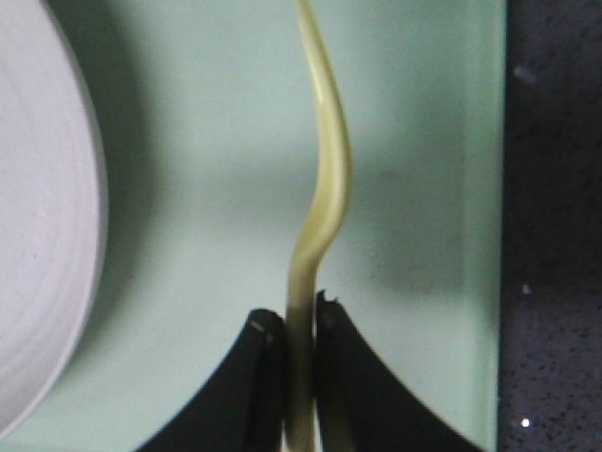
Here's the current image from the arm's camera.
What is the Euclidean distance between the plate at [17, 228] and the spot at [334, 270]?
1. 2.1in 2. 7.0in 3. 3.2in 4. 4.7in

4. 4.7in

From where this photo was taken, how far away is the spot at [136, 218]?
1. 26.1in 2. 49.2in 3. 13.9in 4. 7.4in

4. 7.4in

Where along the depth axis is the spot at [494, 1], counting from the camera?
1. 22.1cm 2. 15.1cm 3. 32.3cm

2. 15.1cm

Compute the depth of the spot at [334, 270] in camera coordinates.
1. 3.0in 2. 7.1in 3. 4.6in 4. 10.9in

2. 7.1in

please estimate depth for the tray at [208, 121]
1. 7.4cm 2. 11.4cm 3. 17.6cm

3. 17.6cm

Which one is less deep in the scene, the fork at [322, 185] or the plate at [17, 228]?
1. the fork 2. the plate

1. the fork

